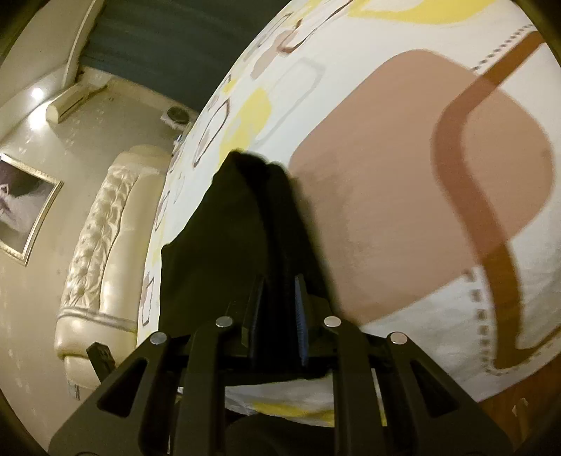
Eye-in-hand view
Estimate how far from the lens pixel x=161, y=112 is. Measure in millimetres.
2538

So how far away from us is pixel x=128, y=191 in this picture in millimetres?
1406

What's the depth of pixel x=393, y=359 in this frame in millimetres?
54

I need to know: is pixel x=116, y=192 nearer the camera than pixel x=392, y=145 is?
Nope.

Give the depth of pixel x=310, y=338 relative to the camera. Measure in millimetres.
70

